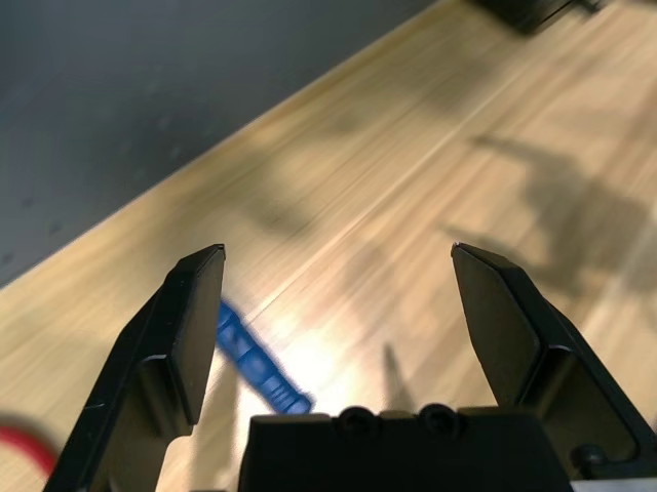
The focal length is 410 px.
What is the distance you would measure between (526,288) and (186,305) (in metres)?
0.079

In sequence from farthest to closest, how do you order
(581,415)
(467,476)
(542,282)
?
(542,282)
(581,415)
(467,476)

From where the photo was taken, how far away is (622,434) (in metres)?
0.067

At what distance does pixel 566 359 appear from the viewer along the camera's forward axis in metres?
0.079

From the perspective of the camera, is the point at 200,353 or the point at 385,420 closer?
the point at 385,420

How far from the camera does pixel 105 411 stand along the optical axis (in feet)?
0.212

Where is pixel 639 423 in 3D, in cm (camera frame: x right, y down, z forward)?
(5.2, 2.9, 6.7)

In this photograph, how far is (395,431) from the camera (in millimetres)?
62

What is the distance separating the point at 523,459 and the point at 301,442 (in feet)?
0.105

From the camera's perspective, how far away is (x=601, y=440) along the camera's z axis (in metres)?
0.072

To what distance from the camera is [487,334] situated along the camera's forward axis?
0.348ft

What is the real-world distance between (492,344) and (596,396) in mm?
32

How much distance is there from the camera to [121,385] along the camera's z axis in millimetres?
69

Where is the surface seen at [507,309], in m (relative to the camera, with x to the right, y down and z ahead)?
(0.043, 0.014, 0.095)

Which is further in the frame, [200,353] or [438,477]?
[200,353]

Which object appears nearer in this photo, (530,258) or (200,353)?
(200,353)

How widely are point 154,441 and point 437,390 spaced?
0.584 feet

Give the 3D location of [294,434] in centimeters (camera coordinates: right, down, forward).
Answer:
(-0.5, 2.8, 6.2)

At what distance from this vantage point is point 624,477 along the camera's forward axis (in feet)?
0.198

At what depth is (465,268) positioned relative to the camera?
0.402 feet

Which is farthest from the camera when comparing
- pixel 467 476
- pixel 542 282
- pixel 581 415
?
pixel 542 282

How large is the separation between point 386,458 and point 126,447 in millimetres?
43
